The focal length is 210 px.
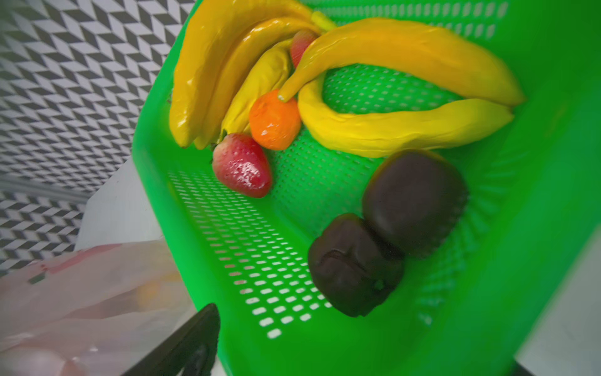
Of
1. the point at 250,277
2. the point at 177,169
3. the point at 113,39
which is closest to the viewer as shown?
the point at 250,277

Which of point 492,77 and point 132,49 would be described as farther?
point 132,49

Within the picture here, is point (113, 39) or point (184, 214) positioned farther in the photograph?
point (113, 39)

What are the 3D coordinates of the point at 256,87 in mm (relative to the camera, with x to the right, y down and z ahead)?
(-72, -115, 235)

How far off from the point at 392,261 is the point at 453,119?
0.087 metres

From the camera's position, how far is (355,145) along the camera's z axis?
0.162m

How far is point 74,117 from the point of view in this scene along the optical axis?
47.0 centimetres

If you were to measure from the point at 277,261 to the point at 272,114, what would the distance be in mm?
132

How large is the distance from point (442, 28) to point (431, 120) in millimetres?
71

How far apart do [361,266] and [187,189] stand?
0.600ft

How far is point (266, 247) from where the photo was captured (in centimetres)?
16.6

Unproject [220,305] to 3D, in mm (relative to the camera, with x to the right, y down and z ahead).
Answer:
(-53, 54, 110)

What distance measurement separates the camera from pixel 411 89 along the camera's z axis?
0.574 ft

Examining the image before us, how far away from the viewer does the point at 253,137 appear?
0.220 meters

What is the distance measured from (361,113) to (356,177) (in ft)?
0.193

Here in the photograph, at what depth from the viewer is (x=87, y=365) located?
0.132 m

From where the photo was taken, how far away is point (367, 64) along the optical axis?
0.613 ft

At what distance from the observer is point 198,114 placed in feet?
0.735

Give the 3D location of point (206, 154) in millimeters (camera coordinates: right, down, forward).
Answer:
(-157, -53, 287)

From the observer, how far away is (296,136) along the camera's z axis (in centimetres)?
23.6

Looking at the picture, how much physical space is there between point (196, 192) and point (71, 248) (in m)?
0.832

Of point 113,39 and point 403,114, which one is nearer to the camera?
point 403,114

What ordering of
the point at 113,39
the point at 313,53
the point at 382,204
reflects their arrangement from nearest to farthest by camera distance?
the point at 382,204
the point at 313,53
the point at 113,39
